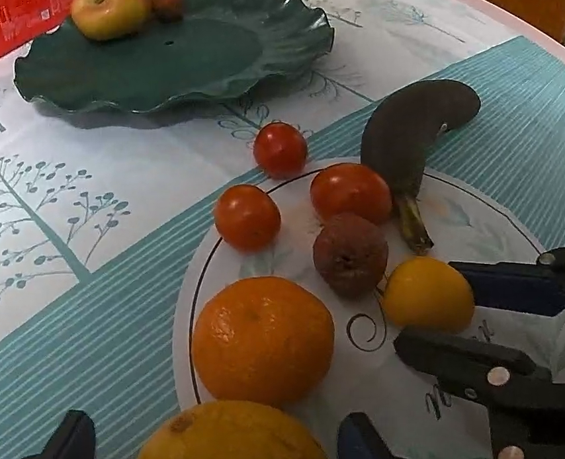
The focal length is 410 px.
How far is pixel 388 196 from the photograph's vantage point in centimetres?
17.6

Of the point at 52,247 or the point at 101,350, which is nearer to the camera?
the point at 101,350

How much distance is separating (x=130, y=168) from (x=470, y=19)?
1.549 ft

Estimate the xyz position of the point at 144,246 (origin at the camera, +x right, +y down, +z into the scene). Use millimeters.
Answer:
(-61, 7, 175)

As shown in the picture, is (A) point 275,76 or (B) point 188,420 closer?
(B) point 188,420

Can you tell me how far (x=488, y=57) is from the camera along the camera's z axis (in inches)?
14.07

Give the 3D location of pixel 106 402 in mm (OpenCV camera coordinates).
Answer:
(-64, 63, 129)

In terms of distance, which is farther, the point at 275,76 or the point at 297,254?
the point at 275,76

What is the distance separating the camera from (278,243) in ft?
0.595

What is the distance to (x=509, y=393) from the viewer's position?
0.311 feet

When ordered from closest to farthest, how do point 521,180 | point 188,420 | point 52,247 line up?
point 188,420 → point 52,247 → point 521,180

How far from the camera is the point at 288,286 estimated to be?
0.431 feet

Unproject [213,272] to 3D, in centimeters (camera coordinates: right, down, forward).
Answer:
(-2.9, 1.8, 16.9)

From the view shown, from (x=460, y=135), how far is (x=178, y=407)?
23.7 cm

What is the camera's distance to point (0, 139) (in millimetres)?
230

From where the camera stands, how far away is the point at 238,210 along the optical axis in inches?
6.37

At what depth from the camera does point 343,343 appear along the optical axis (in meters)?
0.153

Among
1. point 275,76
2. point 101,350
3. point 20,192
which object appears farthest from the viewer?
point 275,76

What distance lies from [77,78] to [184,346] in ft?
0.745

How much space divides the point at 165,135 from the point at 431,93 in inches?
6.32

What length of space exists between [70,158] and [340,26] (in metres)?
0.270

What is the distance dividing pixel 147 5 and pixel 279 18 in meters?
0.111

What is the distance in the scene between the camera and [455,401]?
14.1 cm
